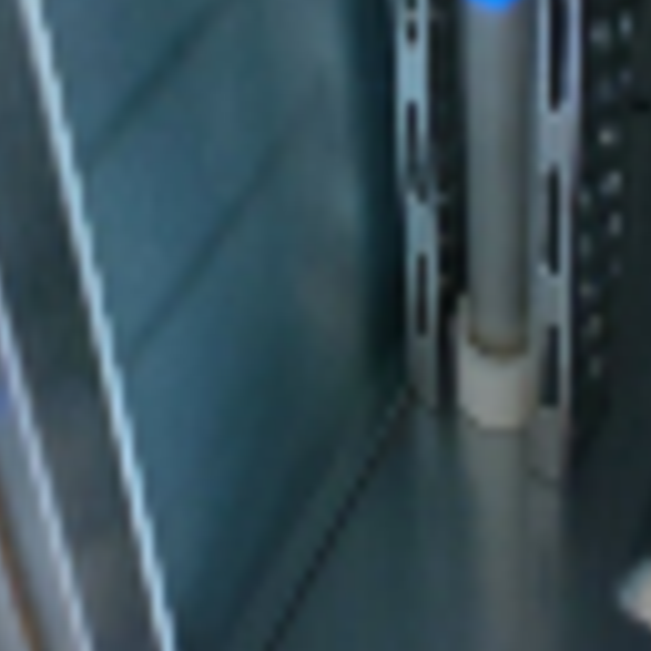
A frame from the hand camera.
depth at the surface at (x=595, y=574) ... 8 inches
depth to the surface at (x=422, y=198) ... 8 inches
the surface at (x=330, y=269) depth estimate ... 8 inches
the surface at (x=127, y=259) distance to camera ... 6 inches
